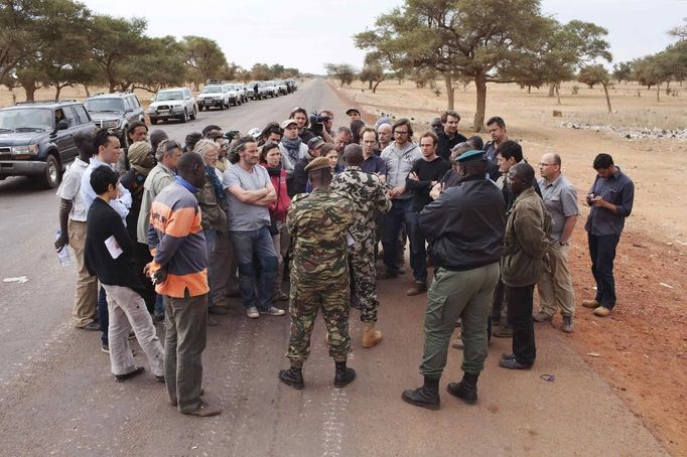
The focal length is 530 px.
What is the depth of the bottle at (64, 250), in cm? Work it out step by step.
Edge pixels: (59, 229), (66, 265)
Real size ≈ 35.5 cm
Size in pixels = √((66 - 59)² + (265 - 229)²) = 37 px
Distance = focal length · real size / size in pixels = 530 · 35.5 / 37 = 508.5 cm
